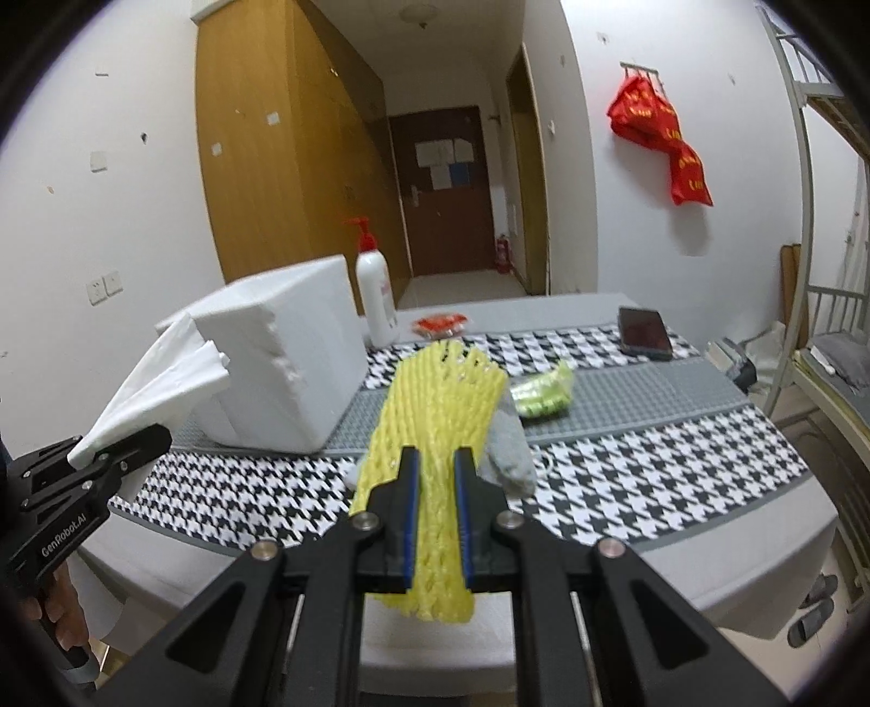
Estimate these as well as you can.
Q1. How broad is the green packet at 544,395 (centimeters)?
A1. 4.4 cm

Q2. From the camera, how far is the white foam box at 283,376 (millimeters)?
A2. 266 mm

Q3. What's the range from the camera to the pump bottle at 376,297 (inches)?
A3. 18.5 in

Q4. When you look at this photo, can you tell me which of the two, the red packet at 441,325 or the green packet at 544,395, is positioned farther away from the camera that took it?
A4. the red packet

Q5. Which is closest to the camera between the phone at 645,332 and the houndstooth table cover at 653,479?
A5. the houndstooth table cover

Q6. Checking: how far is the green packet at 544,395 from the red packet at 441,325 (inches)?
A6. 9.4 in

